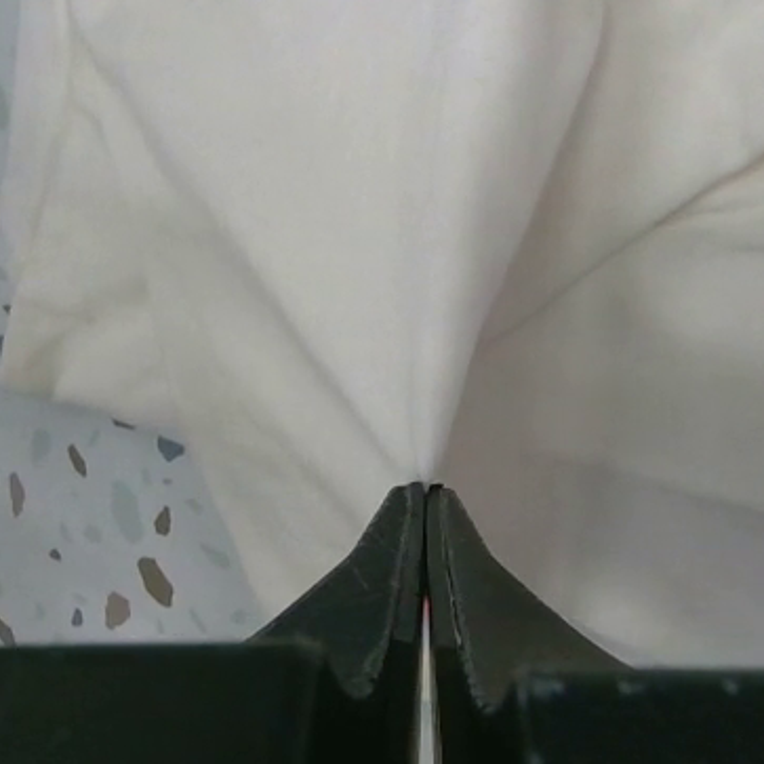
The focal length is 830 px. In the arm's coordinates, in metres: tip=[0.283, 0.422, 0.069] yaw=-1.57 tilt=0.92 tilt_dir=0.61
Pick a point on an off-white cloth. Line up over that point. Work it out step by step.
Off-white cloth: pixel (653, 219)
Spot straight below the gripper: (568, 456)
Offset right in the image ~ 0.020 m
Offset up in the image ~ 0.053 m
Image right, in the arm's axes = (cos(yaw), sin(yaw)) = (cos(-1.57), sin(-1.57)) = (0.001, -1.000)
Image up, in the arm's axes = (-sin(yaw), cos(yaw)) = (1.000, 0.001)
Move = offset right * image right + offset up * image up = 0.020 * (0.001, -1.000) + 0.053 * (1.000, 0.001) = (0.053, -0.020) m
Target = tip + move = (0.283, 0.422) + (0.053, -0.020) = (0.336, 0.402) m
Distance to move = sqrt(0.053**2 + (-0.020)**2) = 0.057 m
Lined up before the move (within 0.02 m)? 0.057 >= 0.02, so no
